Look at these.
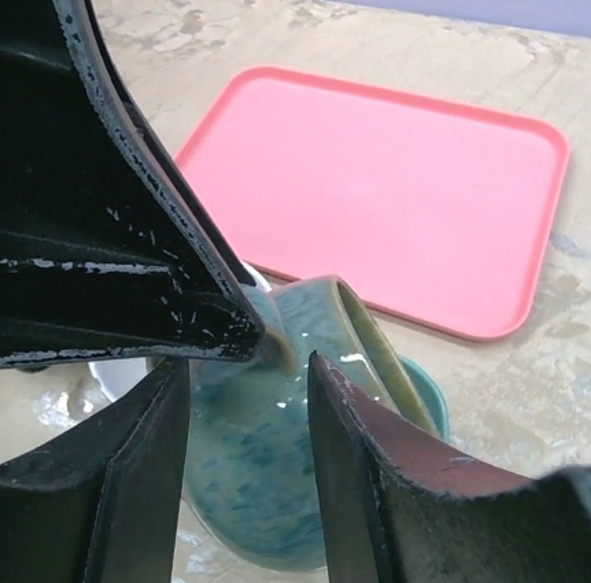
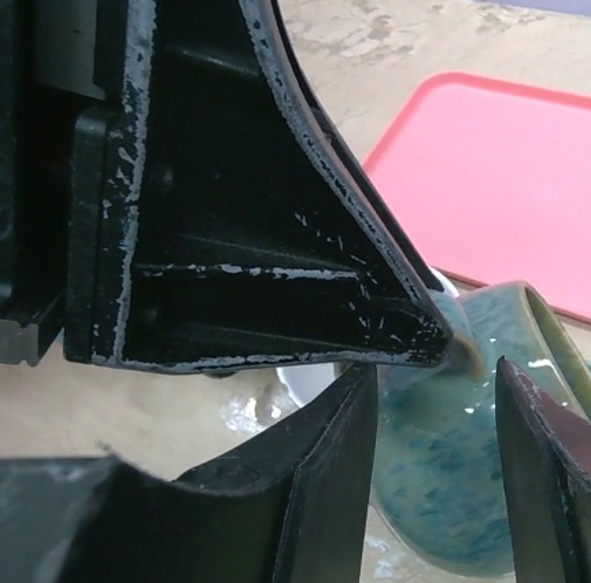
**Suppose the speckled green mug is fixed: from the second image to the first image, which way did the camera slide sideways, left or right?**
right

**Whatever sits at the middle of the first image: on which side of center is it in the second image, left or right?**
right

